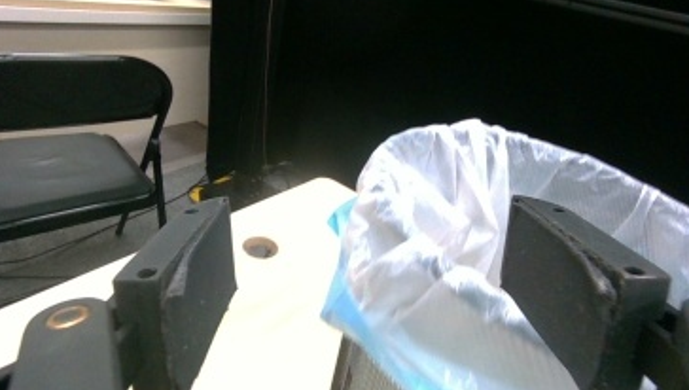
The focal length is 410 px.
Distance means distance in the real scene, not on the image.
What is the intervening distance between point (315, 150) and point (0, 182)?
3.602 feet

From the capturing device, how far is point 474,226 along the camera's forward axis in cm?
34.9

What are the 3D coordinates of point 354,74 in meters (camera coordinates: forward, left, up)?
(1.550, -0.037, 0.452)

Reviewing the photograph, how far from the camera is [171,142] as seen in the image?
7.101 ft

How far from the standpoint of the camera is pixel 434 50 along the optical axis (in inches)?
53.43

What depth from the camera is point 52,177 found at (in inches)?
39.01

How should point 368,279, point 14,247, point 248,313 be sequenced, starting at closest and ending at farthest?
point 368,279 < point 248,313 < point 14,247

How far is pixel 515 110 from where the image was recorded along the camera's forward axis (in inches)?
49.96

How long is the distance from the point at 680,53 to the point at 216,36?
1.356 metres

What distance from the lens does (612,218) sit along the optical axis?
1.049 ft

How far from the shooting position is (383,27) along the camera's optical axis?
4.700ft

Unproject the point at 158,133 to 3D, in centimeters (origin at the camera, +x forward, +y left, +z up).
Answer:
(106.4, 49.2, 16.2)

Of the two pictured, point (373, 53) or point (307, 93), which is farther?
point (307, 93)

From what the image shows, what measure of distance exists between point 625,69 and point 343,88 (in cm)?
89.8

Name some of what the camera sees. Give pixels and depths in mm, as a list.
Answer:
- bag [457,226]: 335 mm

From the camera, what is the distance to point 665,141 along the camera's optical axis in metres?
1.084

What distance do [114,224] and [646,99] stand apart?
5.754ft

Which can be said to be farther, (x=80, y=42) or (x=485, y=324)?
(x=80, y=42)
